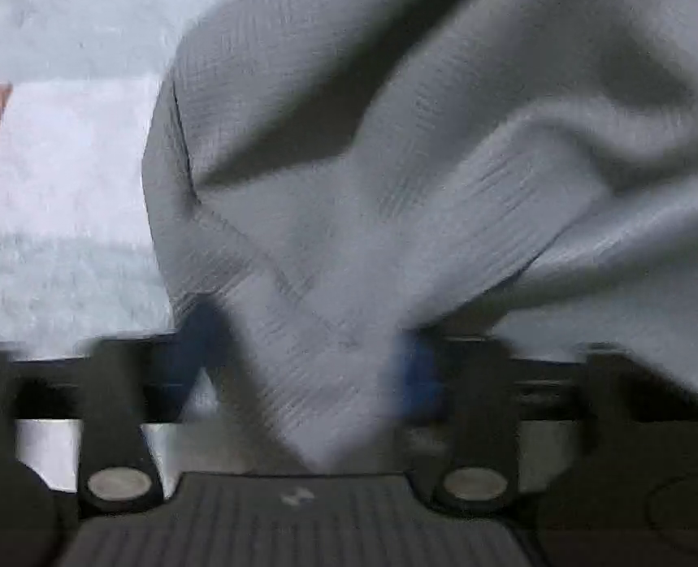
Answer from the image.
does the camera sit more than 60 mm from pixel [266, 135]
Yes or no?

yes

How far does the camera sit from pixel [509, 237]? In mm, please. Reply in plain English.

About 141 mm from the camera.

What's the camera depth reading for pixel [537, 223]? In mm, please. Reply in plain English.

That's 140 mm.

